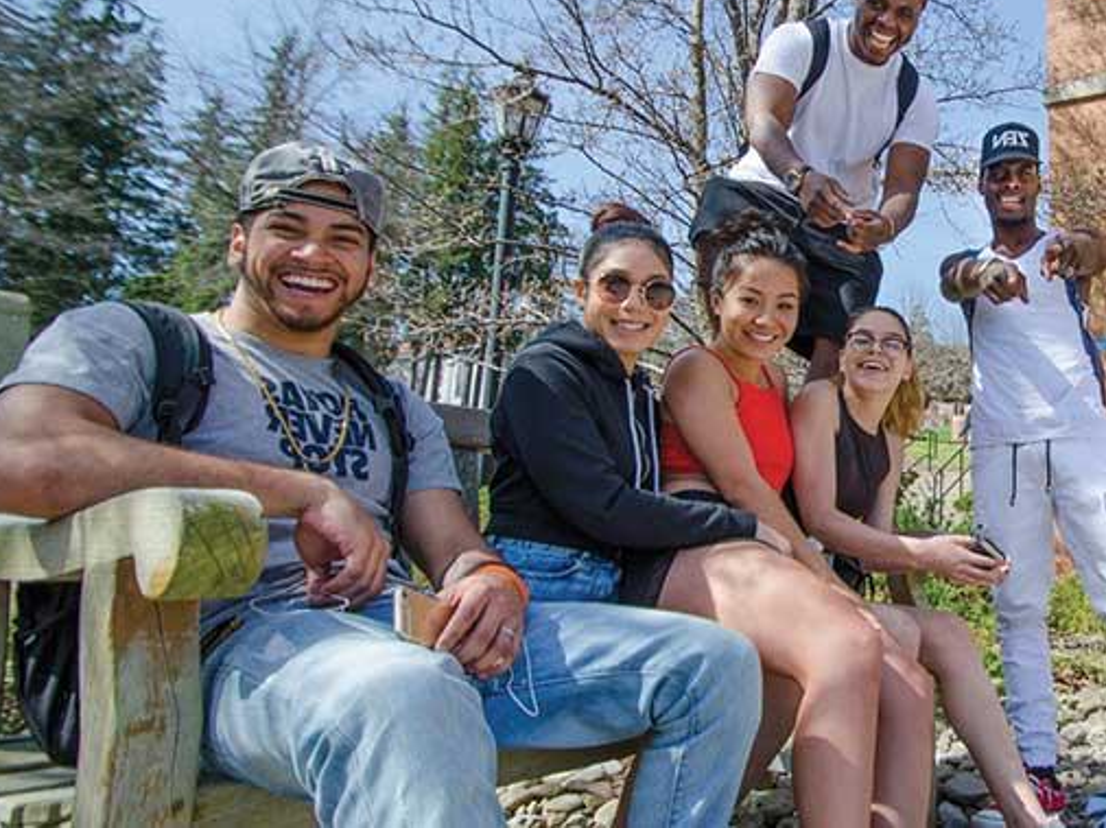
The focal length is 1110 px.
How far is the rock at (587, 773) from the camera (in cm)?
333.3
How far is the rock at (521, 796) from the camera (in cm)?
325.6
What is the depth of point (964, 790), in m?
3.189
